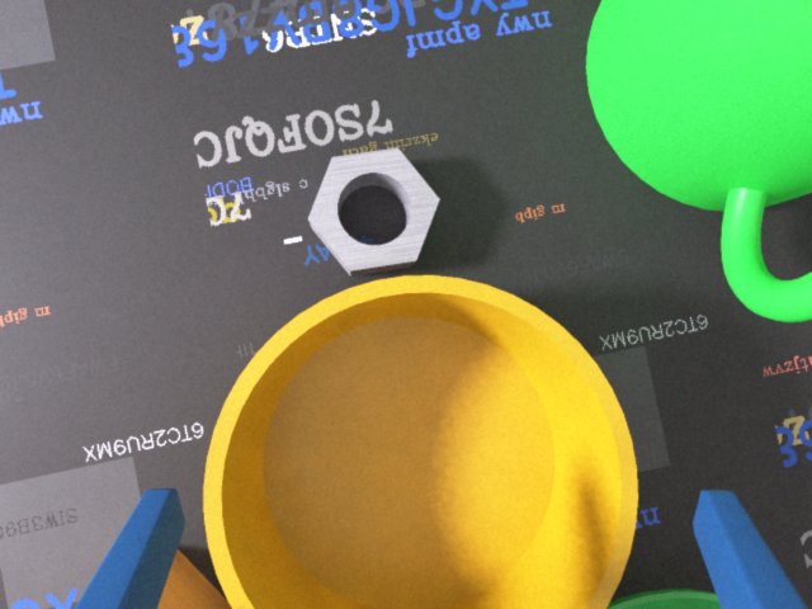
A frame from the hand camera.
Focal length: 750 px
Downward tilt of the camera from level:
85 deg
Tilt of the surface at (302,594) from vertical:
8 deg
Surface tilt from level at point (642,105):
90 deg
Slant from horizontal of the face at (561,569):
84 deg
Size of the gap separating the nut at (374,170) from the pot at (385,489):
0.9 cm
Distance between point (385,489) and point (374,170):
9.1 cm
